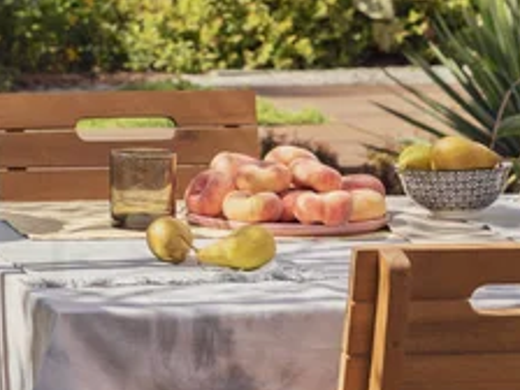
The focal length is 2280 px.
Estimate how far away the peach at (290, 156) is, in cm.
404.9
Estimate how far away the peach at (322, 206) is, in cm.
387.7
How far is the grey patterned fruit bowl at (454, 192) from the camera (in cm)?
409.0
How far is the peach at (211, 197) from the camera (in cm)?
397.5
